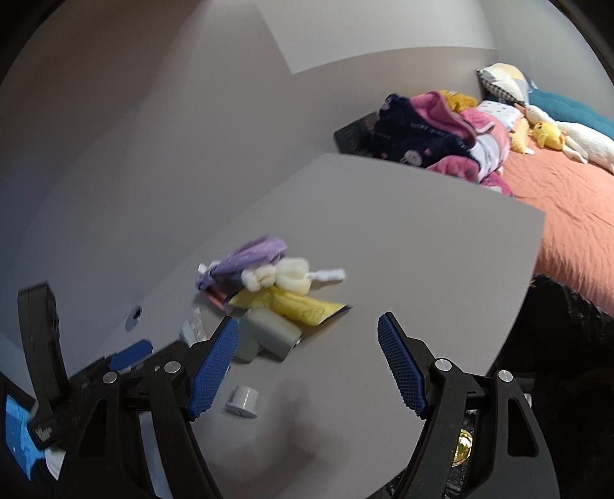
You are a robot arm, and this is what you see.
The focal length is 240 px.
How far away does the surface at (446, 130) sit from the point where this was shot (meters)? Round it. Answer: 0.40
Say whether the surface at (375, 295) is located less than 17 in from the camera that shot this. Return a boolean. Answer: True
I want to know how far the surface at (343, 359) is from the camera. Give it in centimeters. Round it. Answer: 20
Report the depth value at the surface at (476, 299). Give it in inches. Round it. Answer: 7
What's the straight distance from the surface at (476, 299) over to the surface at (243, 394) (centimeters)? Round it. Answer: 24
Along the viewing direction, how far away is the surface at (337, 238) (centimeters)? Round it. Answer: 32
